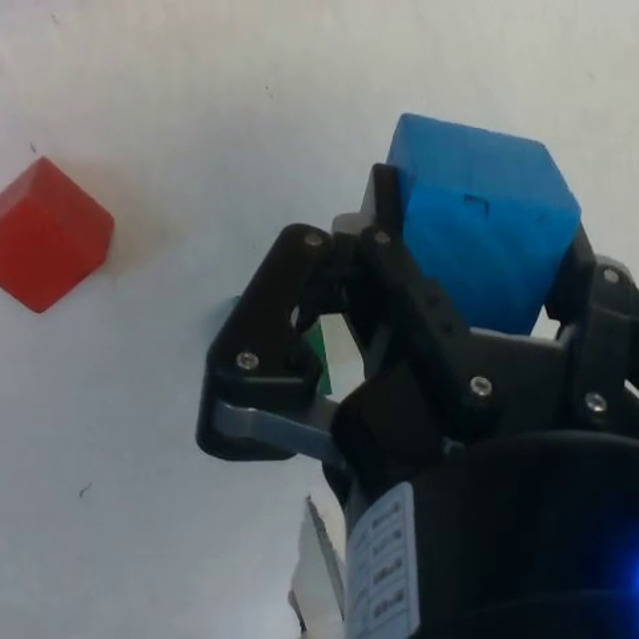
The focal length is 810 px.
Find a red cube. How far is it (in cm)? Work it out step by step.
Location: (36, 234)
Edge pixels: (0, 285), (83, 191)
Size in the image = sqrt((83 - 0)^2 + (285 - 191)^2) = 125 px
True size ≈ 6.5 cm
Distance = focal length * true size / size in the image = 810 * 6.5 / 125 = 42.1 cm
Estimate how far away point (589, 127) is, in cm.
46.1
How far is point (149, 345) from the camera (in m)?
0.501
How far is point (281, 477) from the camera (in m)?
0.581
